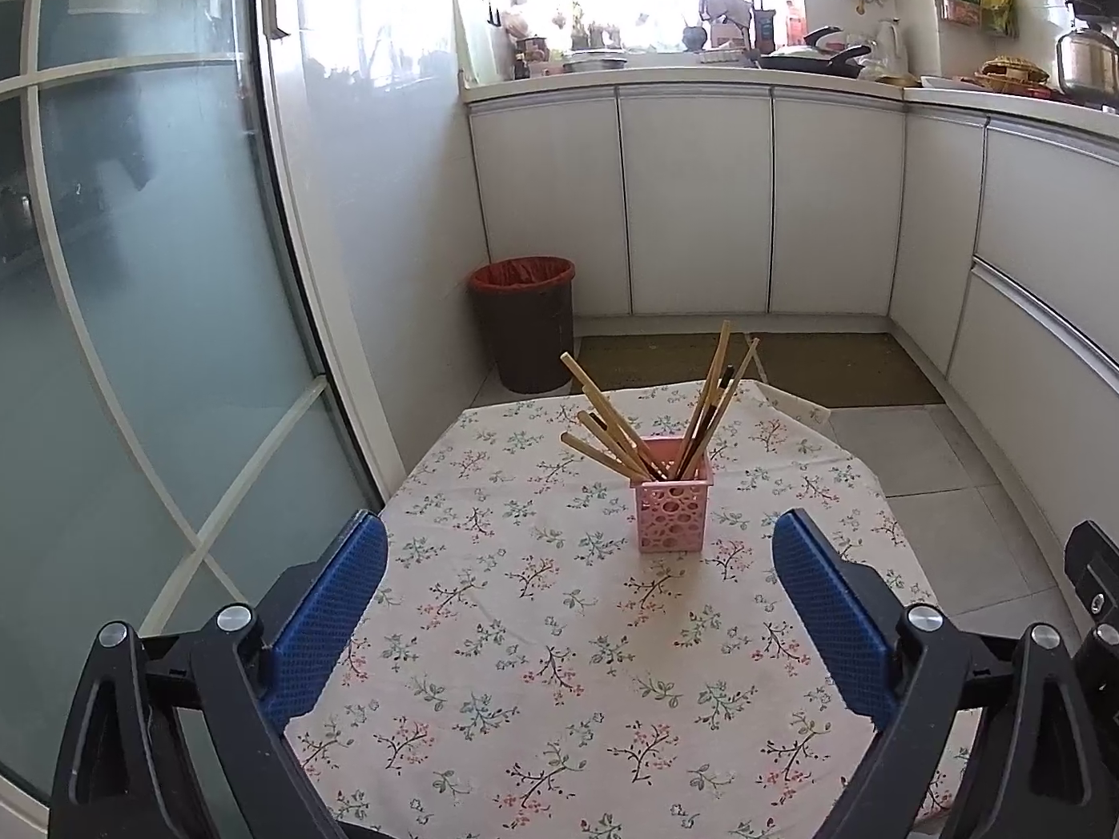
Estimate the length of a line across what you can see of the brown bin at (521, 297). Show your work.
Physical size ≈ 23.1 cm
Opposite edges: (480, 325), (572, 325)
Size in pixels = 572 − 480 = 92 px
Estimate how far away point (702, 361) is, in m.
1.325
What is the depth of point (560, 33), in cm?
148.5
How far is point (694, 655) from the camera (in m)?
0.381
